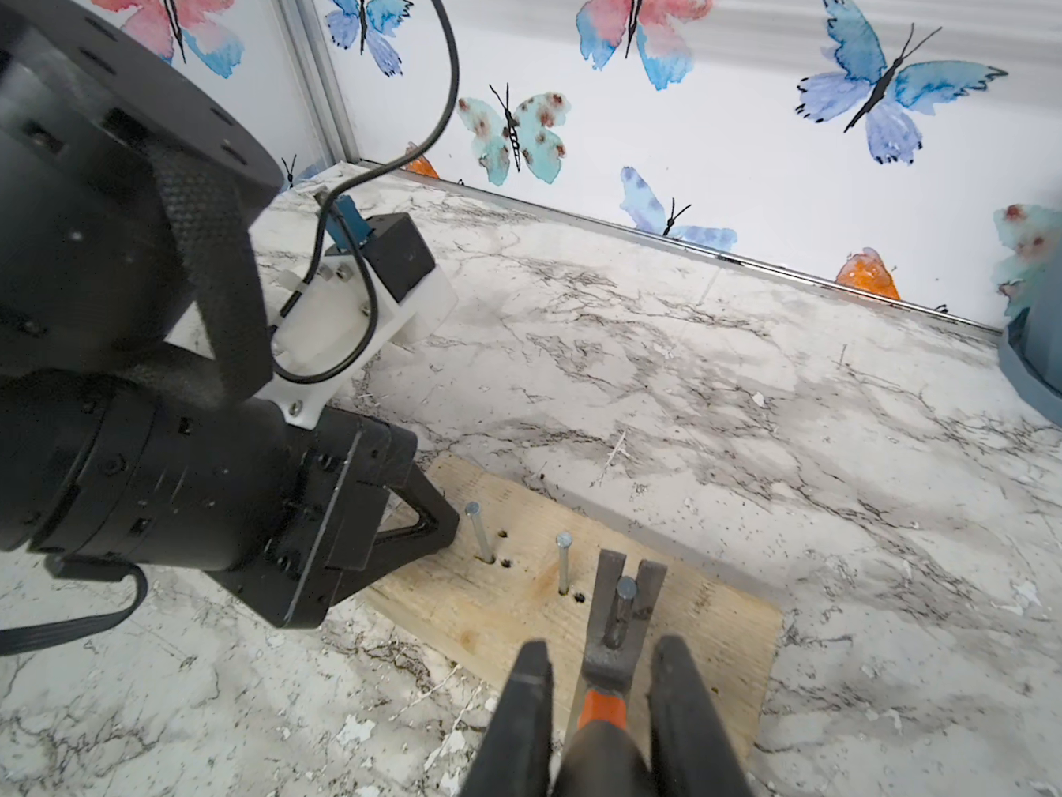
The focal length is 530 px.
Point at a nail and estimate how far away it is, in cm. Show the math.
Pixel: (471, 509)
Opposite edges: (470, 502), (488, 563)
Size in the image = sqrt((488 - 470)^2 + (563 - 502)^2) = 64 px
Physical size ≈ 3.2 cm
Depth = focal length * physical size / size in the image = 530 * 3.2 / 64 = 26.5 cm
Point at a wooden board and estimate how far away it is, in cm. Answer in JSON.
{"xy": [467, 604], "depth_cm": 24.6}
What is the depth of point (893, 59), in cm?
40.6
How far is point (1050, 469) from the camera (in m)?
0.344
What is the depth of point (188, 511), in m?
0.150
